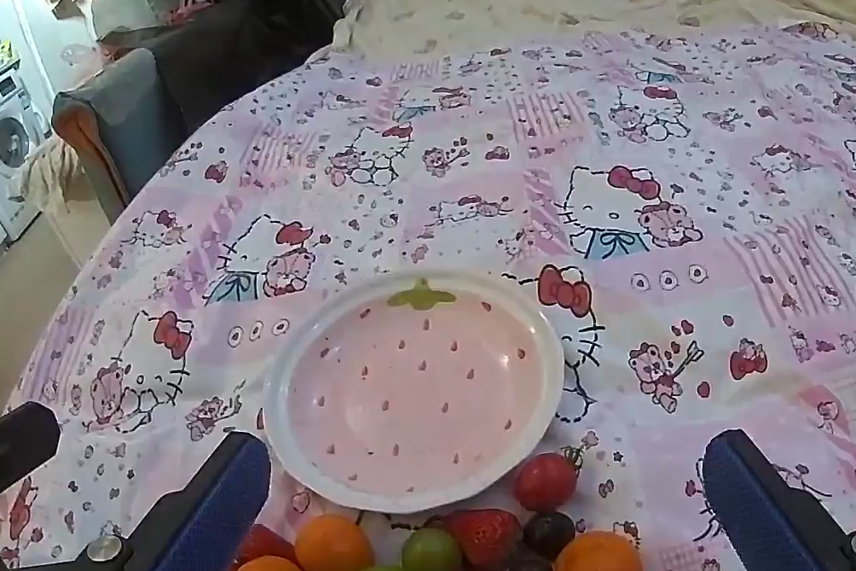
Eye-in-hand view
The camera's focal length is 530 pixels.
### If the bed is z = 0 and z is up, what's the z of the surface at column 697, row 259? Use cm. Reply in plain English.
Its height is 0.0 centimeters.

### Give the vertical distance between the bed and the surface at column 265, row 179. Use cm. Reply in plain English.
Its height is 2.1 centimeters.

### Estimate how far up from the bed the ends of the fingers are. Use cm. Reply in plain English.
I'd estimate 14.8 centimeters.

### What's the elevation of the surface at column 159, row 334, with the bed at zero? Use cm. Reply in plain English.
Its height is 2.1 centimeters.

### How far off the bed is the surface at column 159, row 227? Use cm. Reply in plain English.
Its height is 4.4 centimeters.

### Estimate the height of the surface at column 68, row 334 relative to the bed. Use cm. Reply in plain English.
It's 3.8 centimeters up.

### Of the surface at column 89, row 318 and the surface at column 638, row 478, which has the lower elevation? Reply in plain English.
The surface at column 638, row 478 is lower.

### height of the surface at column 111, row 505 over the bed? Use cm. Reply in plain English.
Its height is 1.6 centimeters.

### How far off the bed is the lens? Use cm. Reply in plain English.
The camera is at 26.1 centimeters.

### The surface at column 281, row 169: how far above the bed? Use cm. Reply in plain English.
It's 2.0 centimeters up.

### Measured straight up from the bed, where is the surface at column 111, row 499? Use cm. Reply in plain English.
Its height is 1.7 centimeters.

